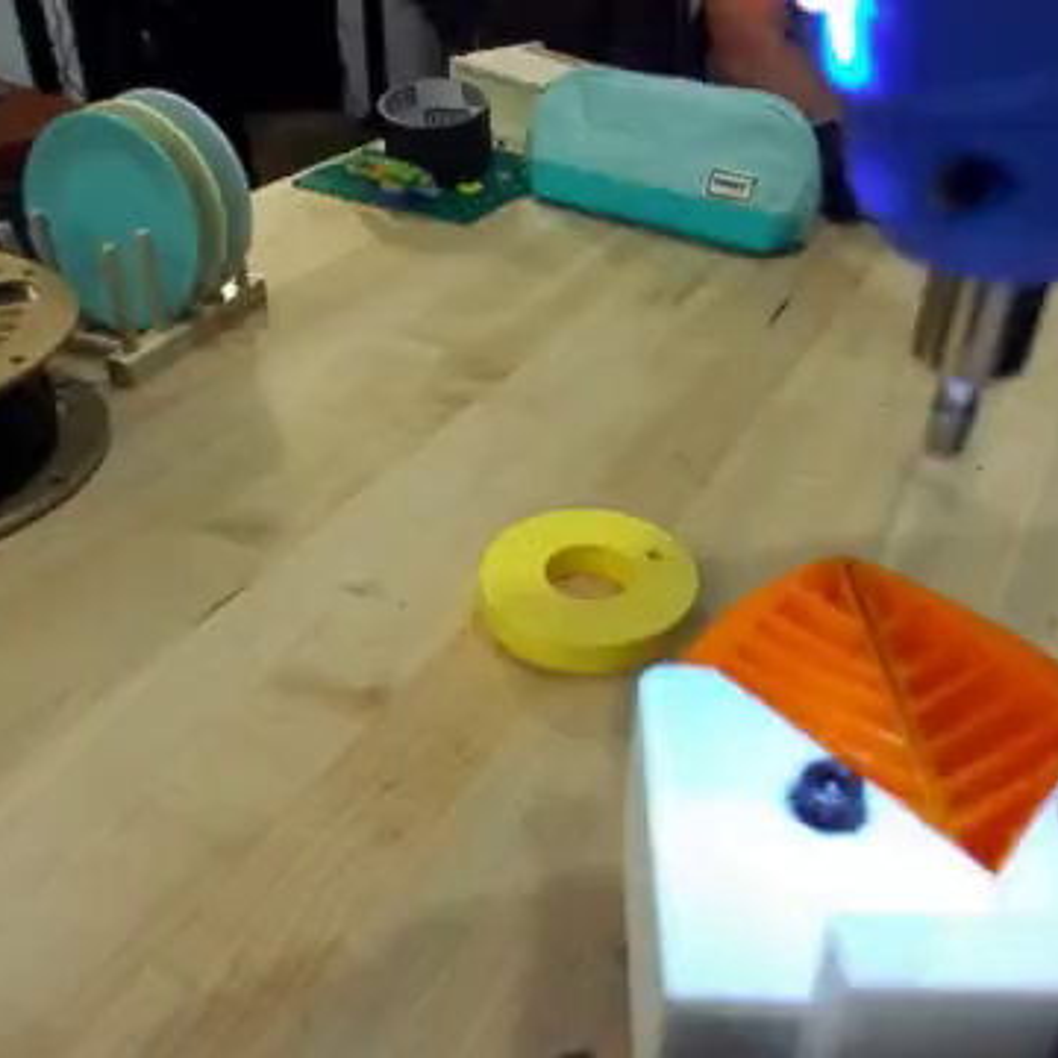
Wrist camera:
Question: wondering how long the teal case is
Report lengths in cm. Roughly is fine. Digits only.
Answer: 22

Question: Would a ruler show the teal case as wider than 5.2 cm?
Answer: Yes

